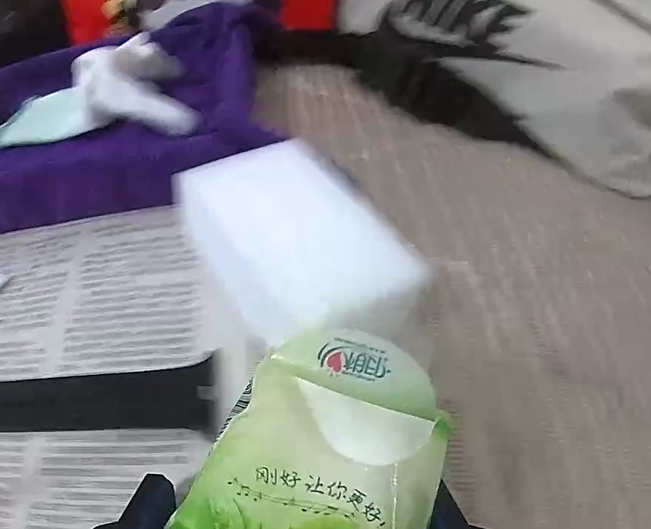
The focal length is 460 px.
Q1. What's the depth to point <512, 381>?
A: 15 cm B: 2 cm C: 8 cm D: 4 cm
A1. A

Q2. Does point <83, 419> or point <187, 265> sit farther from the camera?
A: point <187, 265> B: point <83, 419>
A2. A

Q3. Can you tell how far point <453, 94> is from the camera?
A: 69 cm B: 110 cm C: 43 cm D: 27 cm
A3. D

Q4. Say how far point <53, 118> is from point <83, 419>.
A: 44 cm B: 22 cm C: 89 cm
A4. B

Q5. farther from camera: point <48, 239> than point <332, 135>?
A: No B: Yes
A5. A

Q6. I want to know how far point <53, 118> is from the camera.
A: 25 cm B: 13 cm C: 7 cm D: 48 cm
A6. A

